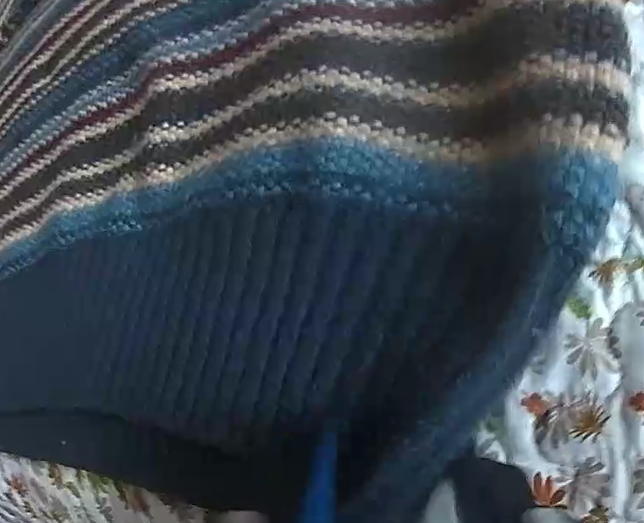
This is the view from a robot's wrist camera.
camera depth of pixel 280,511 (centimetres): 8.8
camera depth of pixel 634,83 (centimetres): 12.0
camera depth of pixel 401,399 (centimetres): 12.8
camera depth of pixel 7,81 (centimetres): 34.7
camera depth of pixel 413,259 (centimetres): 13.5
